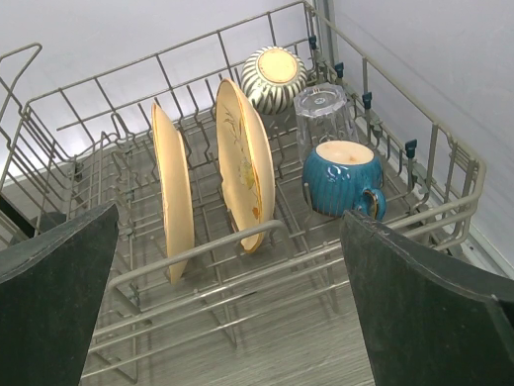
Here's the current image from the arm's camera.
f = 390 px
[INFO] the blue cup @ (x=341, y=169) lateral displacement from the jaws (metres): right 0.11
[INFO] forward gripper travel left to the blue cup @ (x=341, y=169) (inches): 7
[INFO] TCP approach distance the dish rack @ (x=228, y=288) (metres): 0.04
